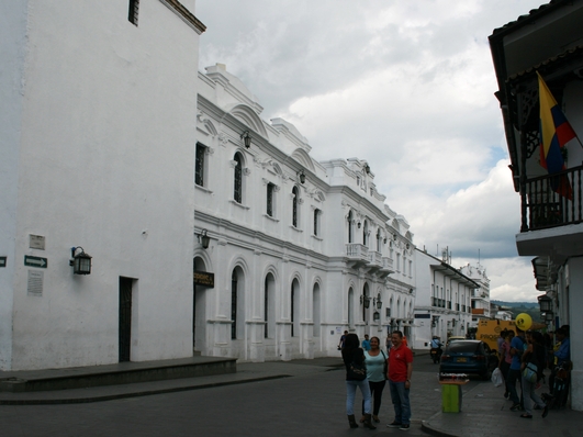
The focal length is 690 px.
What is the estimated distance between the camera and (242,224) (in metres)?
28.7

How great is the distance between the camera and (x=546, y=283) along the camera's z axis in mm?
44311

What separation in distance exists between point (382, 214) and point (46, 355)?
36537 mm

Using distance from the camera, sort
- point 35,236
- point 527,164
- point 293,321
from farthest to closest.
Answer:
point 293,321 → point 527,164 → point 35,236

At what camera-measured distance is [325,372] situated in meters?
27.7

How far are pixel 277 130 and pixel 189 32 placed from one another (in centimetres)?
1123

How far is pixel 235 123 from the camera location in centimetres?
2802

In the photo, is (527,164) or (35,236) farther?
(527,164)

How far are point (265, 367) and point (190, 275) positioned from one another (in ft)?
20.1

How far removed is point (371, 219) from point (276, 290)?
1638 cm

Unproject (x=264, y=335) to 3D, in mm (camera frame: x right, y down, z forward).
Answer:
(-1235, 5261, 31240)

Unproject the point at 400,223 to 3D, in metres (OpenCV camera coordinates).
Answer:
(9.36, 0.42, 59.74)

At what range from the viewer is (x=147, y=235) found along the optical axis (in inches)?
792

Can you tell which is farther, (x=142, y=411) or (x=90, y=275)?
(x=90, y=275)

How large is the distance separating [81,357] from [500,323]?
72.7 ft

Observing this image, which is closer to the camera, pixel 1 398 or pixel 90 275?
pixel 1 398

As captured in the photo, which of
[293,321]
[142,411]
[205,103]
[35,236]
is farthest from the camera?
[293,321]

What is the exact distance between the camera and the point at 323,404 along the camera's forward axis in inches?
595

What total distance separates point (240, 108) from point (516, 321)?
15.2m

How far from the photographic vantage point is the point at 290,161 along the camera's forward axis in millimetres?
34188

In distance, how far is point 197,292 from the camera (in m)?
25.9

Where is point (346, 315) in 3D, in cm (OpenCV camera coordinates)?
(319, 565, 4033)

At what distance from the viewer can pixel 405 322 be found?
58088 mm
